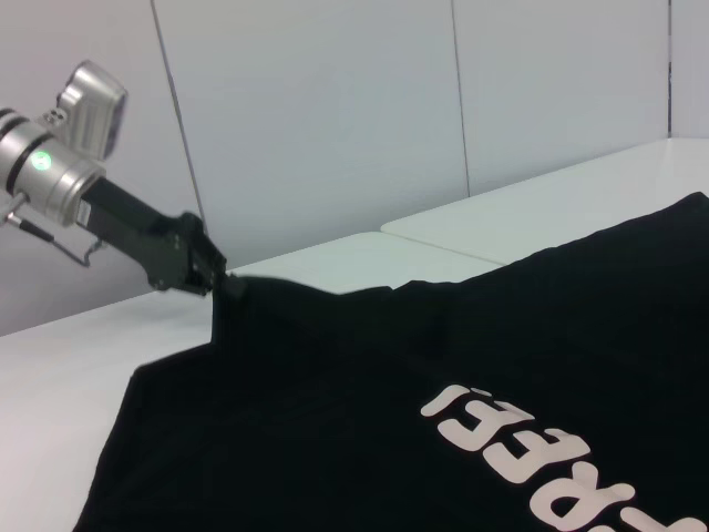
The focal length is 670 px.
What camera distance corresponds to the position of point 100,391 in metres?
0.523

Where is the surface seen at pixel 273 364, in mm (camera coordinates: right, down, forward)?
(-65, 71, 497)

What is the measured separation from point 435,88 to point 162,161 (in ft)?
1.240

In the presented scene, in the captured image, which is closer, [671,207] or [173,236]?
[173,236]

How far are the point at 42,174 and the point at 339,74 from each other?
0.414 m

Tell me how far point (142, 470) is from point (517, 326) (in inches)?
11.32

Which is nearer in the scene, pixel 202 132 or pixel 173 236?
pixel 173 236

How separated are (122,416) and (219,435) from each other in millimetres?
85

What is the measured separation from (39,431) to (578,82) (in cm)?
87.2

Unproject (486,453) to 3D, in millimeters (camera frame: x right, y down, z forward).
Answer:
(68, 101, 366)

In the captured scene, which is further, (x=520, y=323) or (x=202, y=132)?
(x=202, y=132)

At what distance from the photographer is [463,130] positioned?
952mm

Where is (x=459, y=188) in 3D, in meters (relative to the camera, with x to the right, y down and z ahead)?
(0.142, -0.115, 0.976)

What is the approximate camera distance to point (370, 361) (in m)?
0.485

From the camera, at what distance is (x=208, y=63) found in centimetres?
77.6

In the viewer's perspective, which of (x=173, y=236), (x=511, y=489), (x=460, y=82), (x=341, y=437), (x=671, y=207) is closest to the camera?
(x=511, y=489)

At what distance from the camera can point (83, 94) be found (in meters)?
0.578

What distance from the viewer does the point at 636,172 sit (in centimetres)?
95.1

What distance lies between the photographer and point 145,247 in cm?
56.6

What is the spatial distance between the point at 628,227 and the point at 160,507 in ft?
1.802

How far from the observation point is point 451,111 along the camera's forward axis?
3.071ft

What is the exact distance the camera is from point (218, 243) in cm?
83.6

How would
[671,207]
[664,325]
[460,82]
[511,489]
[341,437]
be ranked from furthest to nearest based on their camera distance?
[460,82] > [671,207] > [664,325] > [341,437] > [511,489]
